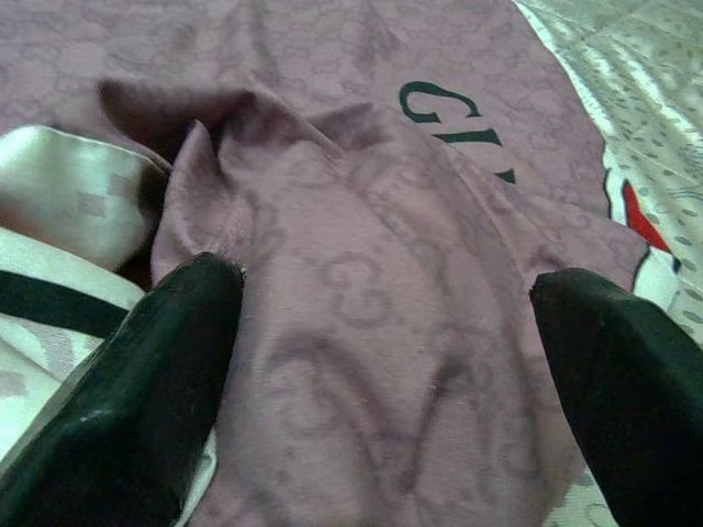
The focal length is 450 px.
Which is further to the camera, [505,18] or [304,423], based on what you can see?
[505,18]

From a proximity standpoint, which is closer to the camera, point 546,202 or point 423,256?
point 423,256

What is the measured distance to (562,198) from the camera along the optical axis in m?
0.203

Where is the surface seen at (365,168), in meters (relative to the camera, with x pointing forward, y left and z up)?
(0.136, -0.004, 0.028)

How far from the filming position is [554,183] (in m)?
0.208

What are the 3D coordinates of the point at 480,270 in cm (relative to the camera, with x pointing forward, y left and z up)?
(11.8, -3.4, -0.2)

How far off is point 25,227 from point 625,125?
14.23 inches

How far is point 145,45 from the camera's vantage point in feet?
0.773

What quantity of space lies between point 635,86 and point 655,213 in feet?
0.588

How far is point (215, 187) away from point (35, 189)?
0.149ft

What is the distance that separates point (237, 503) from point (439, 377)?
43mm

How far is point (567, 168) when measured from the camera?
21.9 centimetres

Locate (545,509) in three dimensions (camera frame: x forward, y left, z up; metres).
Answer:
(0.103, -0.044, -0.056)

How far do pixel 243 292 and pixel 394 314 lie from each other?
0.104 ft

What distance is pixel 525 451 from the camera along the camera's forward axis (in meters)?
0.102

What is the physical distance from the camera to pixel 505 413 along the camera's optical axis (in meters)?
0.102

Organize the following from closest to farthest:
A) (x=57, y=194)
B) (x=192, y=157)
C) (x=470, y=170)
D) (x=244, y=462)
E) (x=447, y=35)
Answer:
(x=244, y=462) → (x=57, y=194) → (x=192, y=157) → (x=470, y=170) → (x=447, y=35)

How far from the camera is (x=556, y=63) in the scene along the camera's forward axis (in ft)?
0.927

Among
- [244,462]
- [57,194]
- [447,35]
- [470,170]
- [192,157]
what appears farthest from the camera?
[447,35]

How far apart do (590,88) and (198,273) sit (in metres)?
0.372

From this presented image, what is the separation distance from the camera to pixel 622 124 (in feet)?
1.062

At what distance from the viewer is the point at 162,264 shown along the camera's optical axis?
0.107 metres

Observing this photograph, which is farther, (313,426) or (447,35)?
(447,35)
